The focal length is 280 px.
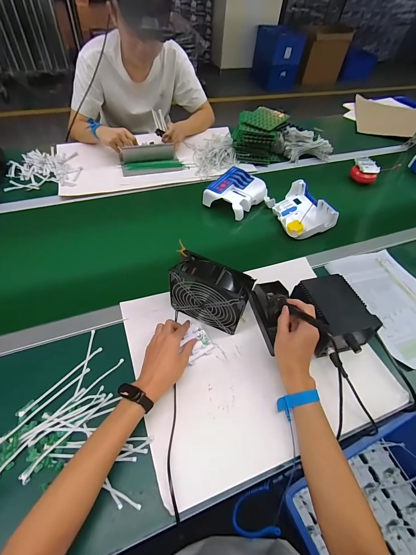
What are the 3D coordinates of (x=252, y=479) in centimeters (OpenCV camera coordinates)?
(7.0, 31.9, 43.6)

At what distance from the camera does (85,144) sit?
1001mm

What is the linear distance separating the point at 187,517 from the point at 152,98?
4.170 ft

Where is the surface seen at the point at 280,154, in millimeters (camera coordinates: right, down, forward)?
(275, -469, 1047)

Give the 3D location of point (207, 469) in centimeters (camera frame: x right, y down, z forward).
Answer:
(0.0, 30.5, 43.8)

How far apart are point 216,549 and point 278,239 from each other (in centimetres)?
69.5

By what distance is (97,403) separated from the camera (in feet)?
1.549

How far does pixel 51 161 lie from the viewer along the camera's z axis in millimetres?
906

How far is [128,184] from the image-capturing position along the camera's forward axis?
2.878ft

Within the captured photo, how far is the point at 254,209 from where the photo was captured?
843 mm

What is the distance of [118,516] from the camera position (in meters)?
0.389

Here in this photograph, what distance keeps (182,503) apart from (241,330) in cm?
30.7

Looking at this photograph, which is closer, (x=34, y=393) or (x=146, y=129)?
(x=34, y=393)

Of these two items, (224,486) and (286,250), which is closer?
(224,486)

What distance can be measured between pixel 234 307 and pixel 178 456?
0.258 meters

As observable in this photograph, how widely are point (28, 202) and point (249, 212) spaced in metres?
0.647

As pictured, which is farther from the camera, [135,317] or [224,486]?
[135,317]

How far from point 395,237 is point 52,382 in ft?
3.056

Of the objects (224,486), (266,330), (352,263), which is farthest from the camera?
(352,263)

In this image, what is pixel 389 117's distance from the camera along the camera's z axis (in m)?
1.267

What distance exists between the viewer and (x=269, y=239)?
0.821 m

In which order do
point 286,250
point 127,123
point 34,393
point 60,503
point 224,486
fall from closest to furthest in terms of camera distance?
1. point 60,503
2. point 224,486
3. point 34,393
4. point 286,250
5. point 127,123

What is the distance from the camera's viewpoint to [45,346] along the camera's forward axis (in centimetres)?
51.6
